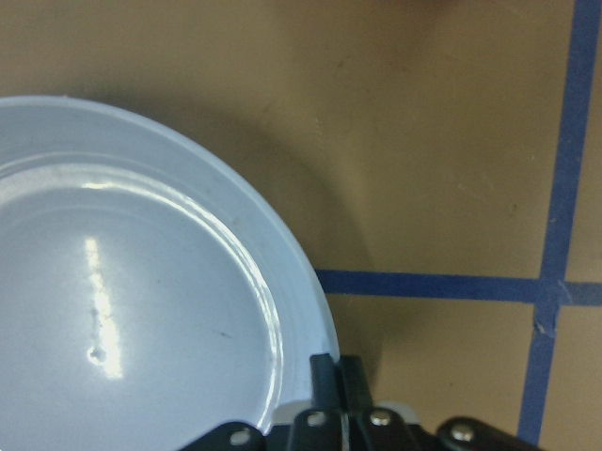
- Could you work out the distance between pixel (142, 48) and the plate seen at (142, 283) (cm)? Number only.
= 9.1
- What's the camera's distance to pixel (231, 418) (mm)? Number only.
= 183
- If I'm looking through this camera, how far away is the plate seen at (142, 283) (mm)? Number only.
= 176
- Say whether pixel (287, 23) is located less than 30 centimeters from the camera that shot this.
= Yes
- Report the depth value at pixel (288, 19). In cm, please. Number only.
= 15.9
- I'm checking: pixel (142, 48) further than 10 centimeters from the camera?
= Yes
